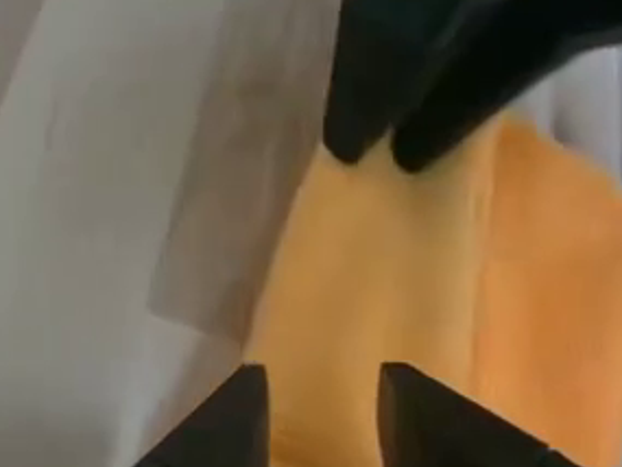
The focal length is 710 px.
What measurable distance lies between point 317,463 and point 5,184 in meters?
0.091

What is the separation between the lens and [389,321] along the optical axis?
0.183 m

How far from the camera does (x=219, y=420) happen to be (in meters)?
0.081

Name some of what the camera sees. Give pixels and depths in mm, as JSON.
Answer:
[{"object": "orange towel", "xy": [540, 286], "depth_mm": 237}]

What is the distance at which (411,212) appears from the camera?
7.96 inches

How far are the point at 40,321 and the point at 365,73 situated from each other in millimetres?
96

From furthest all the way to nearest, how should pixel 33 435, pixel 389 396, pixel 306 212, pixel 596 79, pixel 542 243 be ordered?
1. pixel 596 79
2. pixel 542 243
3. pixel 306 212
4. pixel 33 435
5. pixel 389 396

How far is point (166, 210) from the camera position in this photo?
16.4 centimetres

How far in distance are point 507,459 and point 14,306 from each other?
4.04 inches

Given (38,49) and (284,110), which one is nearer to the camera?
(38,49)

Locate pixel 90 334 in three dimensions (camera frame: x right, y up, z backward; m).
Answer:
(-0.046, -0.021, -0.145)

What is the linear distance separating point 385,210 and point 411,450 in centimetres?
11.5

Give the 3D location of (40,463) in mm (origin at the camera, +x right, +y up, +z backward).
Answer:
(-53, -45, -131)

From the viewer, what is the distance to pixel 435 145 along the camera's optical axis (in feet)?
0.663

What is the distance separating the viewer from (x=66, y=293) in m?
0.144

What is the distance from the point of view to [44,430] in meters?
0.134

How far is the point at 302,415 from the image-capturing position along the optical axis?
161mm

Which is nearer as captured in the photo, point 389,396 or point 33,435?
point 389,396
